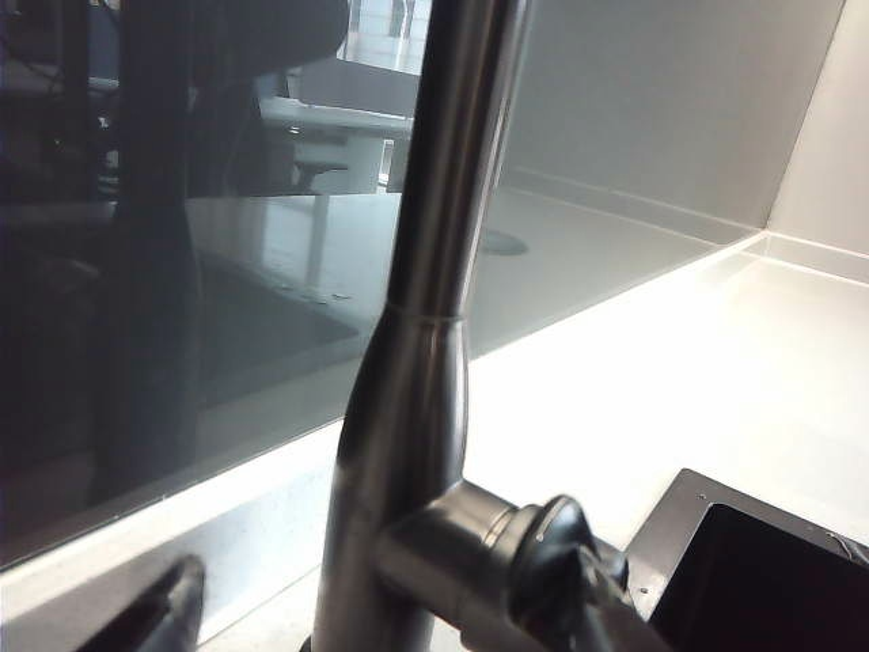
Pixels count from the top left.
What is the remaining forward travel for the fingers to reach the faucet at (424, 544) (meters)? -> 0.060 meters.
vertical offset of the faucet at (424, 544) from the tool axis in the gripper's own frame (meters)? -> Down 0.060 meters.
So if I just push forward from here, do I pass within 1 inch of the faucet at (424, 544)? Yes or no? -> No.
